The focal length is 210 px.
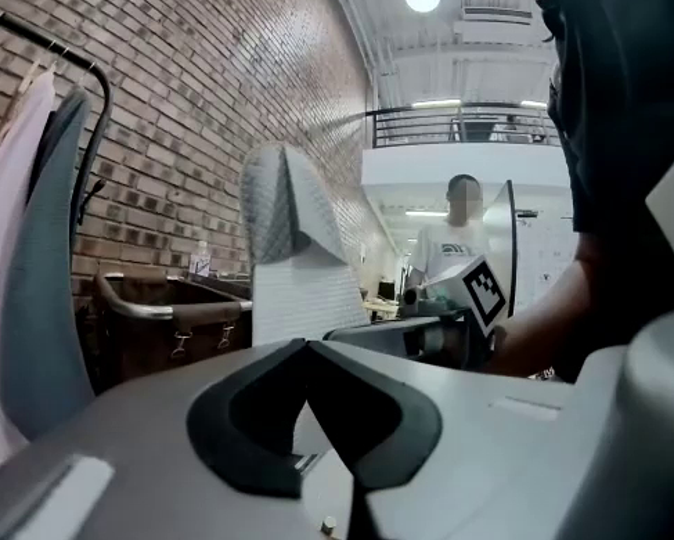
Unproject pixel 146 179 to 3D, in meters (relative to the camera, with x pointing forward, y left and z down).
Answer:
(0.488, 0.638, -0.291)

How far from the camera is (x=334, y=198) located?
83.49 inches

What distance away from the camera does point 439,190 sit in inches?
119.51

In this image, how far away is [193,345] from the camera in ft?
1.118

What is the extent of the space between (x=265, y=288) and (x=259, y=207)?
0.244 ft

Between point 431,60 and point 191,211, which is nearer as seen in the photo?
point 191,211

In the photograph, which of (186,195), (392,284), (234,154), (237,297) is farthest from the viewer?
(392,284)

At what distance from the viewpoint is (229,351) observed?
0.429 m

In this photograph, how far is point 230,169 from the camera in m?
0.834

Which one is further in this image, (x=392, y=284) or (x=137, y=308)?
(x=392, y=284)

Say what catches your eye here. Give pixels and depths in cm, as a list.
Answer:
- brick wall (211, 99): 63.2 cm

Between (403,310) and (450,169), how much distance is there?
3.234 metres

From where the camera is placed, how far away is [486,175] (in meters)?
2.498

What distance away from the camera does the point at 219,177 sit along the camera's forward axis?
0.783m

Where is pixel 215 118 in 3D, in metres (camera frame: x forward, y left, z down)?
(0.685, 0.530, -0.671)

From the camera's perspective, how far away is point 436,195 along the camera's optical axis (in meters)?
3.274

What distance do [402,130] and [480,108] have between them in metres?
1.504

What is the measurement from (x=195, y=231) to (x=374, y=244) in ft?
13.196
